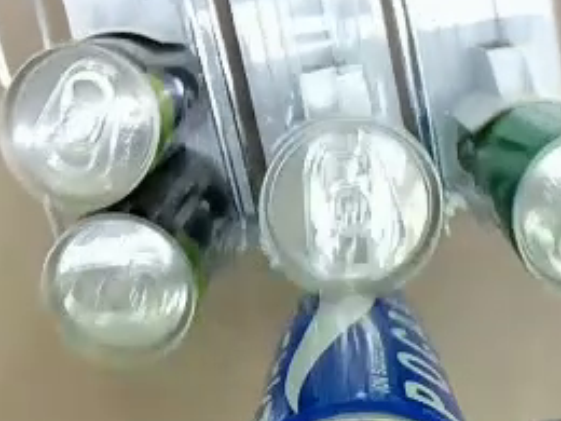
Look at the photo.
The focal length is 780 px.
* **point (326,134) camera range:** 21.5 cm
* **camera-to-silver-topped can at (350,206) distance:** 21.4 cm
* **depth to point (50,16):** 35.0 cm
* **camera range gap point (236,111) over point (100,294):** 9.8 cm
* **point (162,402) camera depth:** 40.2 cm
